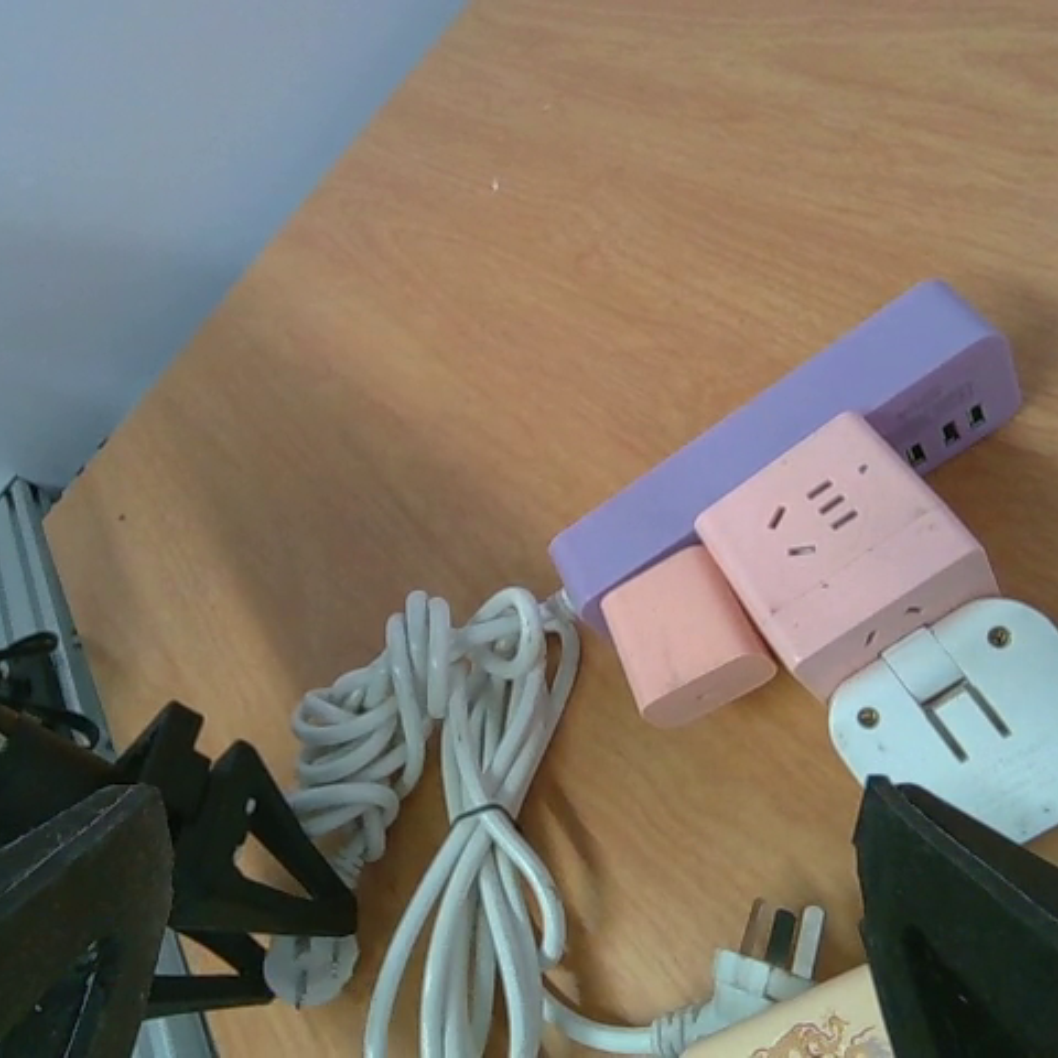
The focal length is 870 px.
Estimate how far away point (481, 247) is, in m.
0.506
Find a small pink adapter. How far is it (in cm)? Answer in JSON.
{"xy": [684, 640], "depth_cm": 26.6}
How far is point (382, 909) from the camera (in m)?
0.342
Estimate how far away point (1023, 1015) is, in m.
0.065
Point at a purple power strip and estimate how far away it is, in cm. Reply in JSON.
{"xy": [776, 439], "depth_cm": 27.4}
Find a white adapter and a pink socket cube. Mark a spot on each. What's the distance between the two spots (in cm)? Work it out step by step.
White adapter: pixel (986, 717), depth ≈ 22.7 cm
Pink socket cube: pixel (832, 541), depth ≈ 24.1 cm
Offset across the image ≈ 5.9 cm
Depth offset = 24.1 − 22.7 = 1.4 cm
Total distance = √(offset across the image² + depth offset²) = √(5.9² + 1.4²) = 6.1 cm
